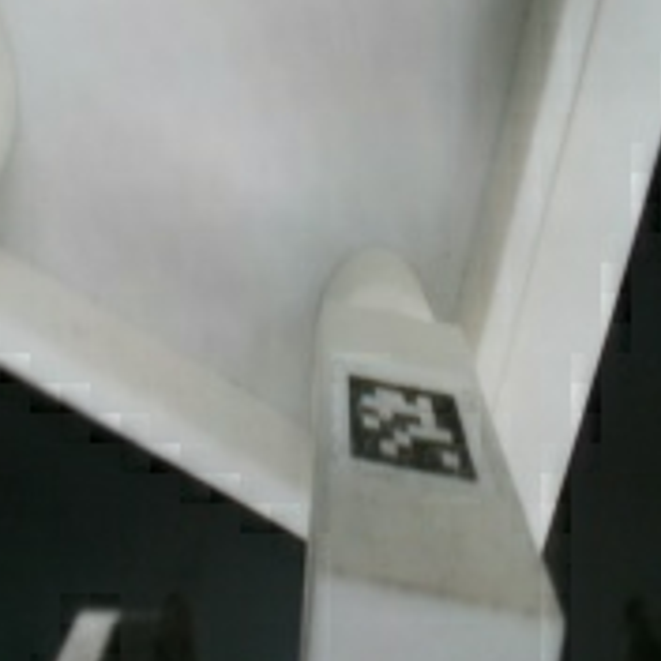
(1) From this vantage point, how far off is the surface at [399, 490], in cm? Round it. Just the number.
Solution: 8
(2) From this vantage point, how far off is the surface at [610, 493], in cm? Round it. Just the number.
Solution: 18
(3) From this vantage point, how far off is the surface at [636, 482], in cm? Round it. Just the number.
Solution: 18
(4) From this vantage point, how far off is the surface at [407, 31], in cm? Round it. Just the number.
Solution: 16
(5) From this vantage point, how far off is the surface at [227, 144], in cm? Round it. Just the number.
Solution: 16
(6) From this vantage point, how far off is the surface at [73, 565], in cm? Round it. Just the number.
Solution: 18
